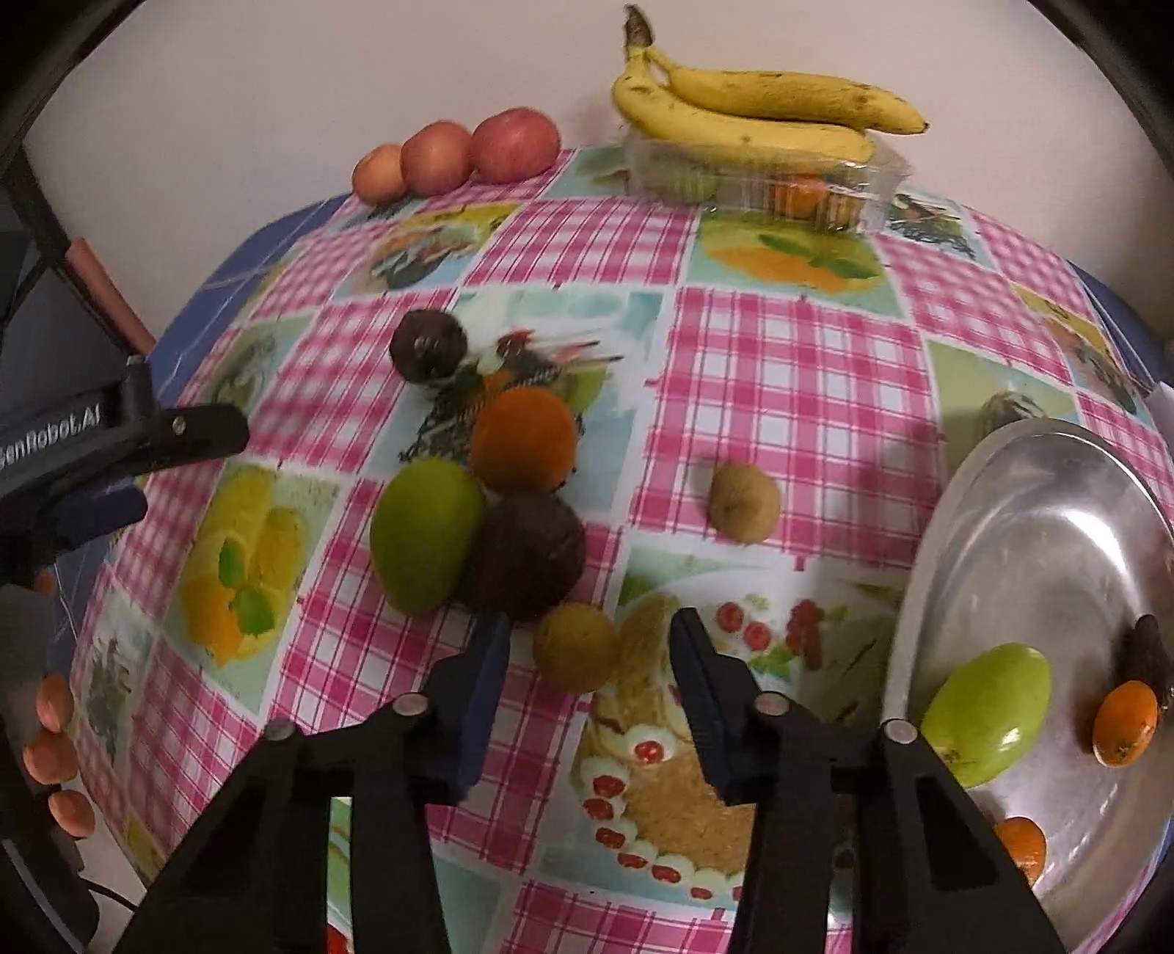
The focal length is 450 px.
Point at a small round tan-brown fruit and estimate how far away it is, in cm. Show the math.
Position in the image: (743, 494)
Edges: (738, 541), (751, 465)
Size in the image = sqrt((751 - 738)^2 + (541 - 465)^2) = 77 px
Real size: about 2.4 cm
Distance from the camera = focal length * real size / size in the image = 450 * 2.4 / 77 = 14.0 cm
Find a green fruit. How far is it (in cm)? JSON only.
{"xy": [430, 511], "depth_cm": 13.1}
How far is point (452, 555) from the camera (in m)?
0.133
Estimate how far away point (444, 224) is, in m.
0.283
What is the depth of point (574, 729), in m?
0.126
